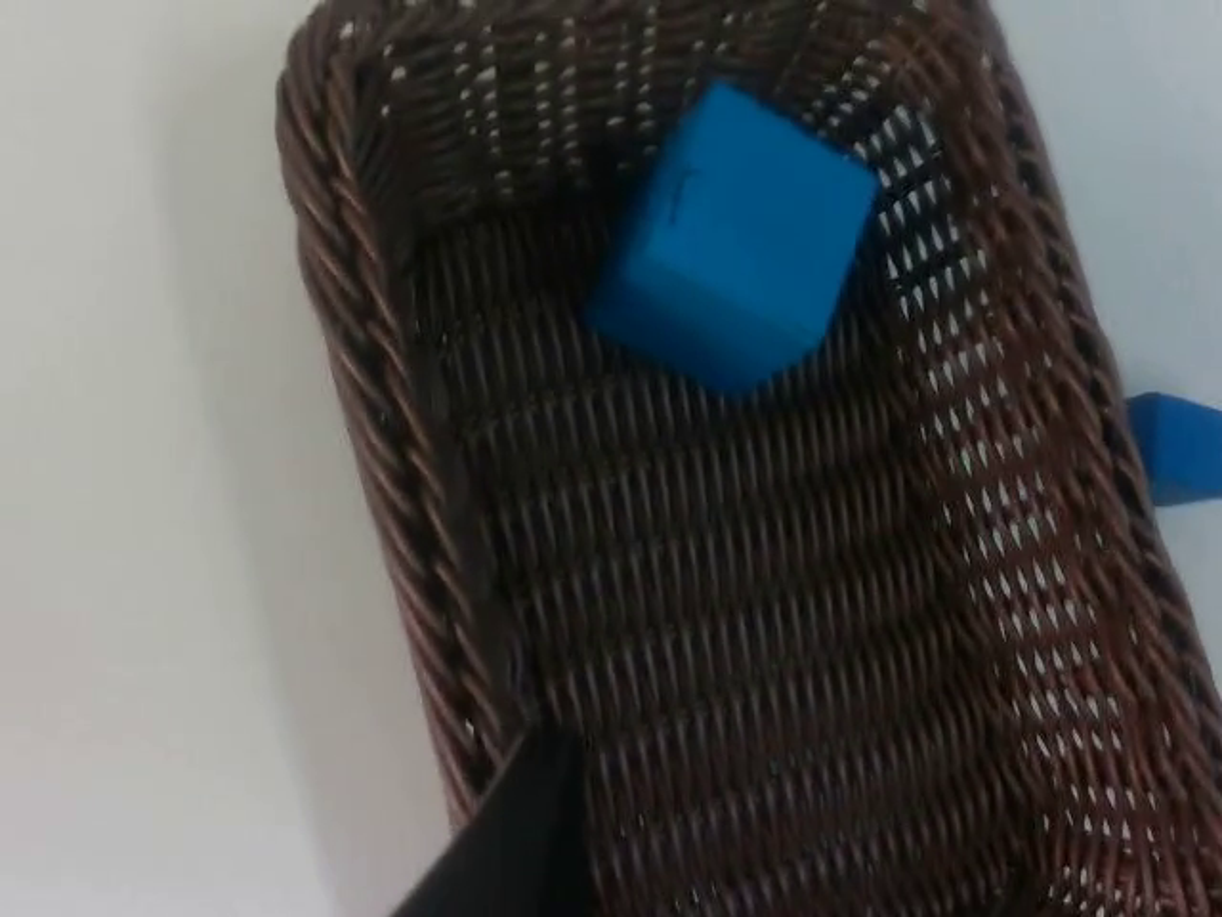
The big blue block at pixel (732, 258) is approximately 5.3 cm in width.
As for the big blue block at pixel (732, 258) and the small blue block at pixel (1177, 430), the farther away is the small blue block.
